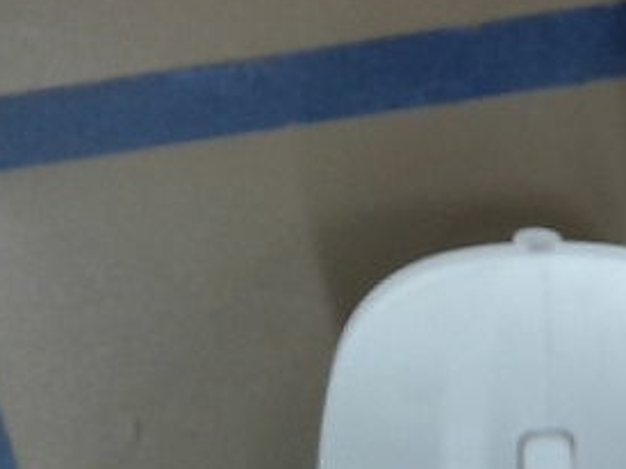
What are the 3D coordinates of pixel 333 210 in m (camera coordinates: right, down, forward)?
(0.003, -0.003, 0.147)

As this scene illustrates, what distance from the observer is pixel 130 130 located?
0.476 feet

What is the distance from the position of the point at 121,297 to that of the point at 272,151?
0.101 ft

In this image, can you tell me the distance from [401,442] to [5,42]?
7.2cm

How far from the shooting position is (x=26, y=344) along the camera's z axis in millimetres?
159

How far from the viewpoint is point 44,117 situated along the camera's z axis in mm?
145

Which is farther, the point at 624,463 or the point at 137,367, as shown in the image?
the point at 137,367

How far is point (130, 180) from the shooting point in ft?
0.485

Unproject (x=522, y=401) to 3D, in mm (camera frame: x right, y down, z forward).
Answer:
(26, 21, 133)

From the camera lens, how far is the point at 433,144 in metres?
0.142

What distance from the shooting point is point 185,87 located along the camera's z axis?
0.142 metres

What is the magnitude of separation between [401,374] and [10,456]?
0.066 meters

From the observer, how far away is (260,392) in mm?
159

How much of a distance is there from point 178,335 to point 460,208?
0.044m

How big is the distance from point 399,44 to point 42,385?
0.237 feet

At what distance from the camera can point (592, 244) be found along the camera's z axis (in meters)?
0.145

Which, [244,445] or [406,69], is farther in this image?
[244,445]

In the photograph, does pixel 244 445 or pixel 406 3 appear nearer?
pixel 406 3

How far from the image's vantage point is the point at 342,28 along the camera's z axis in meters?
0.137

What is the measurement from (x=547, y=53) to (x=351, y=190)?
3.2 centimetres

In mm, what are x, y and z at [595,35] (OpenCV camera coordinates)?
(37, -26, 134)
